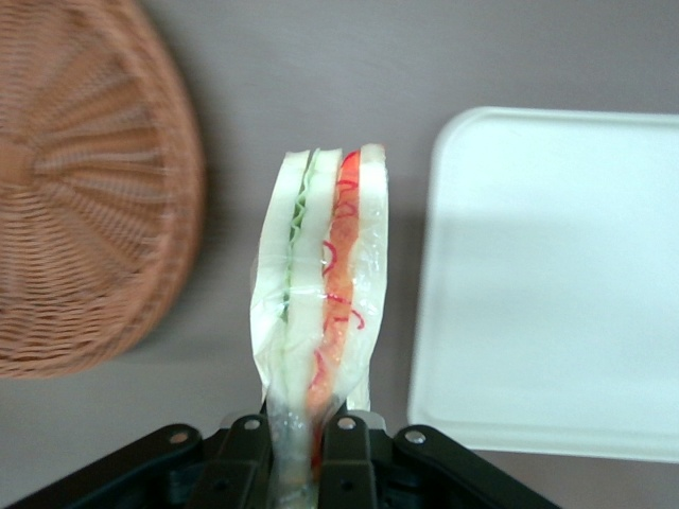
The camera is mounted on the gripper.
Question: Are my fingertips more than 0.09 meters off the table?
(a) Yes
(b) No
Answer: a

